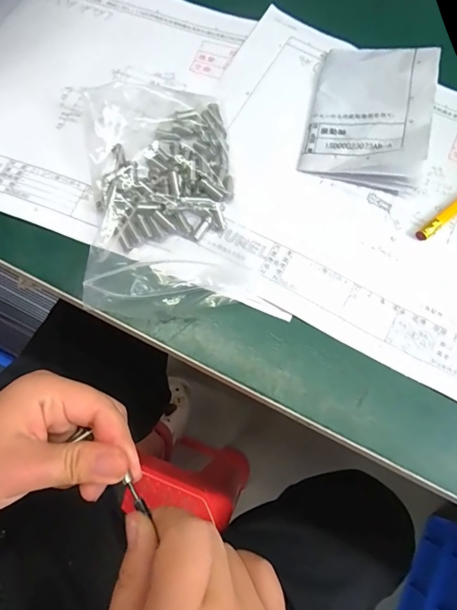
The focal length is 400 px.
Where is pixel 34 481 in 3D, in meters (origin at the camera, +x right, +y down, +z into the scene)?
(-0.093, 0.084, 0.192)

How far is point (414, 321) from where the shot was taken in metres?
0.23

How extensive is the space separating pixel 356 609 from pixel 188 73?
49.8cm

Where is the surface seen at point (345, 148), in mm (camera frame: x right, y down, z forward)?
(75, -100, 257)

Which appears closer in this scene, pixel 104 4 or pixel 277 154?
pixel 277 154

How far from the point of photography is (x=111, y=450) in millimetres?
201

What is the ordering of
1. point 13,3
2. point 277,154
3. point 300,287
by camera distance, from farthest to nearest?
point 13,3 > point 277,154 > point 300,287

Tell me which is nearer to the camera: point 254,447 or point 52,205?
point 52,205

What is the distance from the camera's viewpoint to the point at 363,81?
0.27 metres

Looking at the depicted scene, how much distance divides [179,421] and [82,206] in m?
0.56

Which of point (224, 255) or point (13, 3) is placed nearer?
point (224, 255)

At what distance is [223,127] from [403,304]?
16.0 centimetres

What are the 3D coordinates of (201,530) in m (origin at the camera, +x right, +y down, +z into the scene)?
(-0.012, 0.100, 0.179)

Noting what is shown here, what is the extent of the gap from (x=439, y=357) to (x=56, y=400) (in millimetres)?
210

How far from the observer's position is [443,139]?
27.2 centimetres

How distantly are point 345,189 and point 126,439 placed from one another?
0.20 m

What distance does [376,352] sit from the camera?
0.746 feet

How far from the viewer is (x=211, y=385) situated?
902 mm

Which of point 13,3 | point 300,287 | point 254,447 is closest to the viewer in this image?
point 300,287

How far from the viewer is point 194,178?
0.25 metres

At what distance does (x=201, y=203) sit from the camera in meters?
0.24

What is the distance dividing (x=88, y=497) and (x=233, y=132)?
23.6 cm

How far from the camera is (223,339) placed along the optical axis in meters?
0.28
